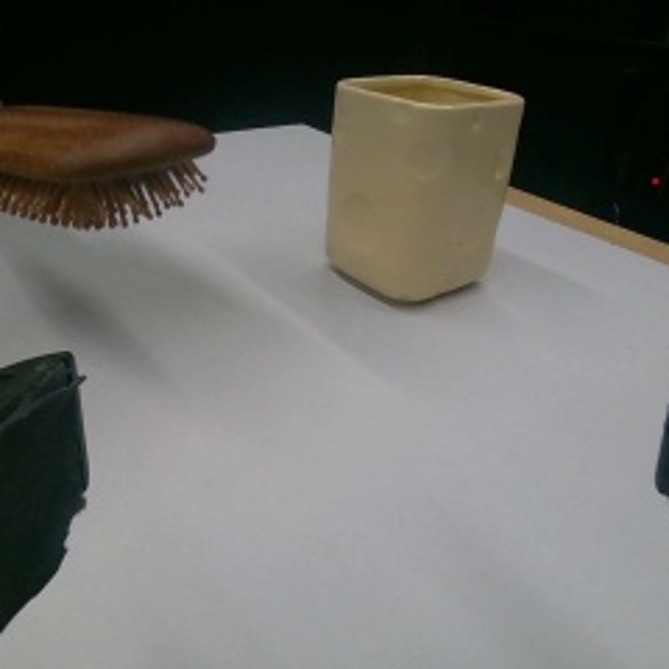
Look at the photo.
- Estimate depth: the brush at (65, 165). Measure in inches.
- 9.2 in.
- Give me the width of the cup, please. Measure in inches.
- 3.8 in.
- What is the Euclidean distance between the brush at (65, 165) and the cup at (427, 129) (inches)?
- 6.4 in.
